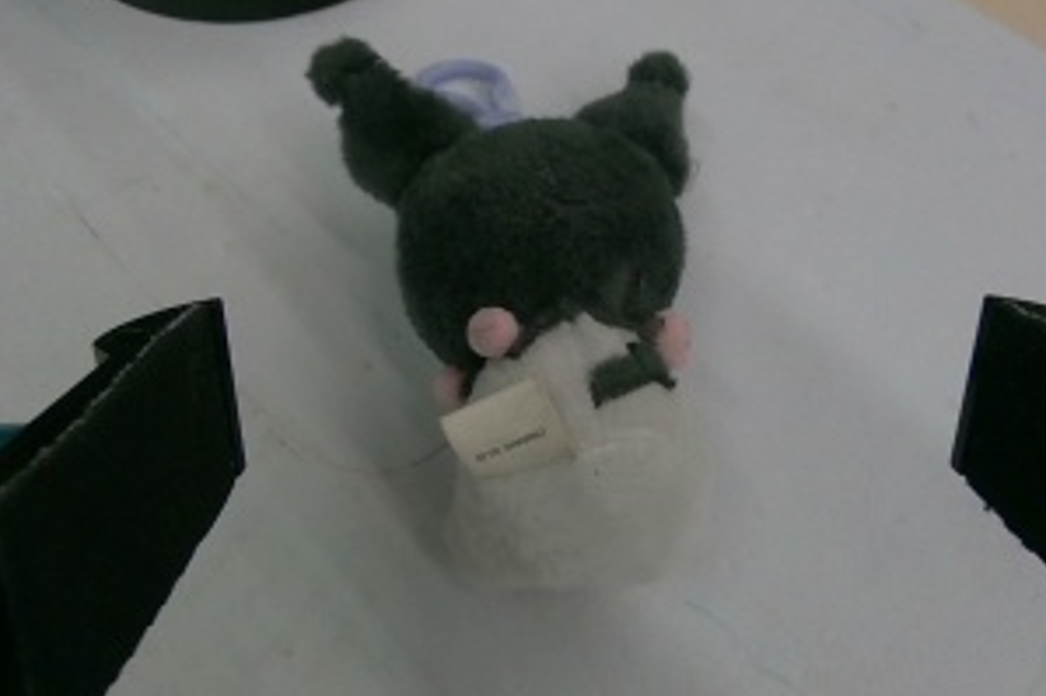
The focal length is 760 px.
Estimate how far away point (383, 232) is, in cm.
20.7
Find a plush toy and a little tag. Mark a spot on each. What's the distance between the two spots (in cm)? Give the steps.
Plush toy: at (533, 201), depth ≈ 15.1 cm
Little tag: at (505, 431), depth ≈ 12.6 cm
Difference in the image plane ≈ 4.2 cm
Depth difference = 15.1 − 12.6 = 2.5 cm
Straight-line distance = √(difference in the image plane² + depth difference²) = √(4.2² + 2.5²) = 4.9 cm
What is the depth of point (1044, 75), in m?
0.233
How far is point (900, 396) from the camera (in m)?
0.191
